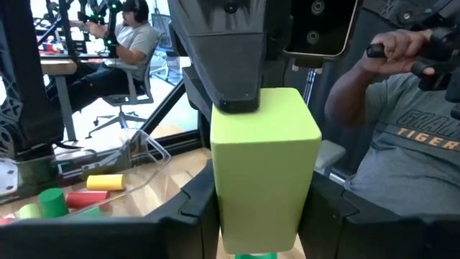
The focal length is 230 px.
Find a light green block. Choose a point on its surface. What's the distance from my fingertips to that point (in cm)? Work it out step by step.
Where the fingertips would meet: pixel (253, 172), depth ≈ 11.0 cm
Light green block: pixel (266, 141), depth ≈ 6.6 cm
Forward = object depth - fingertip depth = 6.6 - 11.0 = -4.4 cm
Right of the fingertips ≈ -0.1 cm
Down from the fingertips ≈ -1.6 cm
Total distance = √(forward² + right² + down²) = √((-4.4)² + (-0.1)² + (-1.6)²) = 4.7 cm
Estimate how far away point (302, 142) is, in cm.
6.7
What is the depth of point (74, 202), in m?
0.390
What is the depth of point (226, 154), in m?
0.068
